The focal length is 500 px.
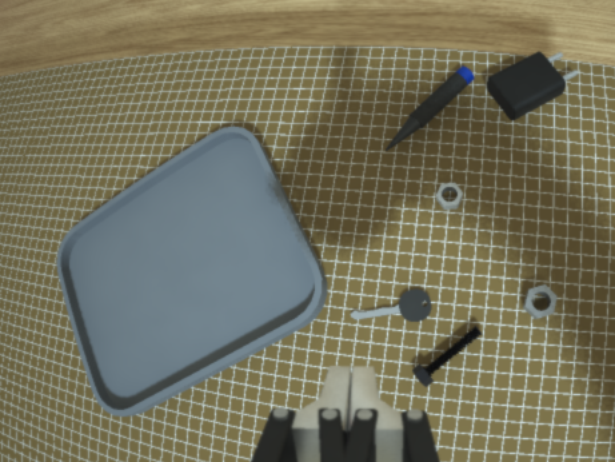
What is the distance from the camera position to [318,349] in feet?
1.071

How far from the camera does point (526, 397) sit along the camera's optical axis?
0.917ft

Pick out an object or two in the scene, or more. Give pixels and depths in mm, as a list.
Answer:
- nut (547, 295): 286 mm
- key (404, 307): 314 mm
- tray (187, 274): 366 mm
- marker (434, 104): 337 mm
- bolt (446, 357): 293 mm

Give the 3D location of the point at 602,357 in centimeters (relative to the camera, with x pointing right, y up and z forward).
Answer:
(18.7, -8.2, 27.1)

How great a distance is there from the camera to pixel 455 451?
0.283 metres

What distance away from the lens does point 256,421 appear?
0.325 m

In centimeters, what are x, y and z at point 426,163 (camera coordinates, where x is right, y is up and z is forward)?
(8.3, 4.8, 34.0)

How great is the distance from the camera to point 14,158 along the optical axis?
0.470 meters

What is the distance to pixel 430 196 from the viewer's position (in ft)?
1.092

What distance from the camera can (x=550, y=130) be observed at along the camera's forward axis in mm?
321

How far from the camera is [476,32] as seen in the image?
1.087 metres
